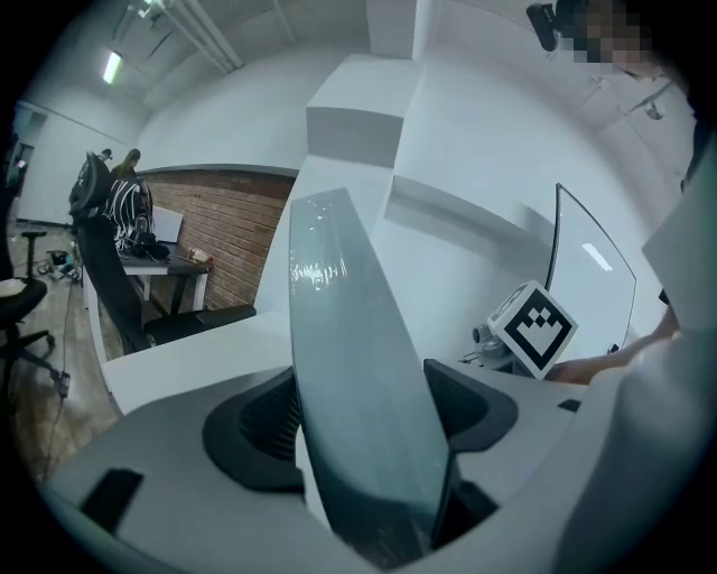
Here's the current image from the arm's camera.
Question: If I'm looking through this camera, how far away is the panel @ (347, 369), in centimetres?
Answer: Maybe 9.0 cm.

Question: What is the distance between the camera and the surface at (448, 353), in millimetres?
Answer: Looks like 779 mm.

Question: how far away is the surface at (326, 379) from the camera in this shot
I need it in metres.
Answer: Maybe 0.087 m.

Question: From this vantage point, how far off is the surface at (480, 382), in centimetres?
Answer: I'd estimate 6.3 cm.

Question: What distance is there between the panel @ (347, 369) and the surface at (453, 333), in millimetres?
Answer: ~858 mm

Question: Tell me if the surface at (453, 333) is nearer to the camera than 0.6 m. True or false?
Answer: False.

